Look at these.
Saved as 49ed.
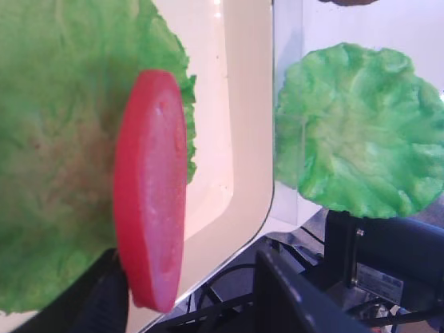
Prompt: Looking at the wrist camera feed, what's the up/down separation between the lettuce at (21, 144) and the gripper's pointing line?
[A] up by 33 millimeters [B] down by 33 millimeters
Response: A

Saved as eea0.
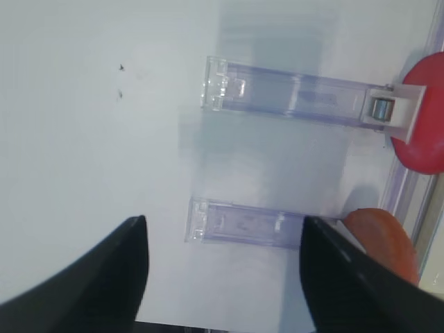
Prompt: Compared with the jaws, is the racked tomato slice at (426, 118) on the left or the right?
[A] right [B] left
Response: A

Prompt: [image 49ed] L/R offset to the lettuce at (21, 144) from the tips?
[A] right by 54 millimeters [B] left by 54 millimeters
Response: B

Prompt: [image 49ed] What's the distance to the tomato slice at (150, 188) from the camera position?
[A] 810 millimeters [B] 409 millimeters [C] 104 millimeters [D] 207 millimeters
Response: C

